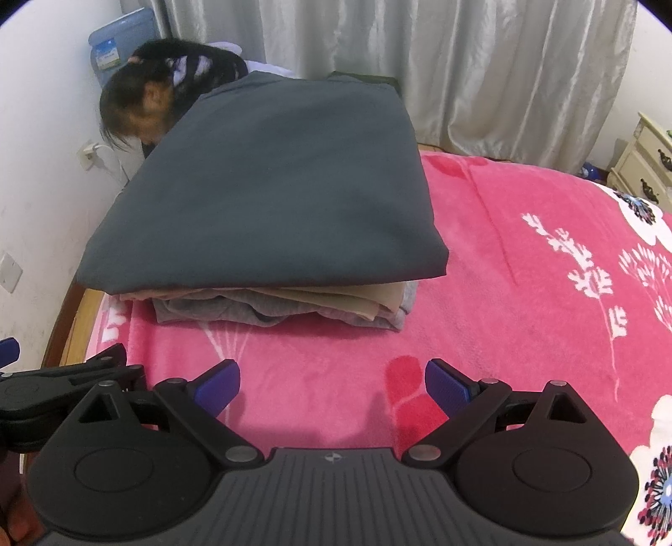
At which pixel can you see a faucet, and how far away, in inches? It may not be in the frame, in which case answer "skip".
skip

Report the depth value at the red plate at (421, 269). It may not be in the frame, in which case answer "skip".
skip

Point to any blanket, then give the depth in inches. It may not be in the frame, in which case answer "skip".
(504, 235), 11.5 inches

